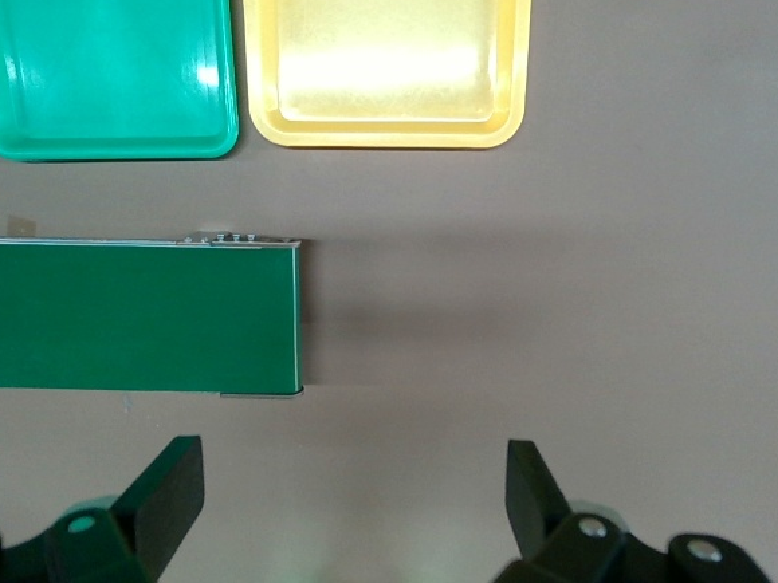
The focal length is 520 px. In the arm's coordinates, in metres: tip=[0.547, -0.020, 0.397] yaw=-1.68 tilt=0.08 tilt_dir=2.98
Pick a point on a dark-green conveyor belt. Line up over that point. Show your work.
Dark-green conveyor belt: pixel (121, 315)
Going straight down, the gripper lands at: (381, 246)
Offset right in the image: about -0.251 m
Offset up in the image: about -0.055 m
Image right, in the arm's axes = (cos(yaw), sin(yaw)) = (cos(-1.68), sin(-1.68)) = (-0.109, -0.994)
Image up, in the arm's axes = (-sin(yaw), cos(yaw)) = (0.994, -0.109)
Move = offset right * image right + offset up * image up = -0.251 * (-0.109, -0.994) + (-0.055) * (0.994, -0.109) = (-0.027, 0.255) m
New position = tip + move = (0.547, -0.020) + (-0.027, 0.255) = (0.520, 0.235) m
Distance to move = sqrt((-0.027)^2 + 0.255^2) = 0.256 m
Already lined up (within 0.02 m)? 0.256 >= 0.02, so no
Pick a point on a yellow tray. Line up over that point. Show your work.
Yellow tray: pixel (384, 34)
Going straight down, the gripper lands at: (381, 246)
Offset right in the image: about 0.006 m
Offset up in the image: about 0.212 m
Image right, in the arm's axes = (cos(yaw), sin(yaw)) = (cos(-1.68), sin(-1.68)) = (-0.109, -0.994)
Image up, in the arm's axes = (-sin(yaw), cos(yaw)) = (0.994, -0.109)
Move = offset right * image right + offset up * image up = 0.006 * (-0.109, -0.994) + 0.212 * (0.994, -0.109) = (0.210, -0.029) m
New position = tip + move = (0.547, -0.020) + (0.210, -0.029) = (0.757, -0.049) m
Distance to move = sqrt(0.210^2 + (-0.029)^2) = 0.212 m
Already lined up (within 0.02 m)? 0.212 >= 0.02, so no
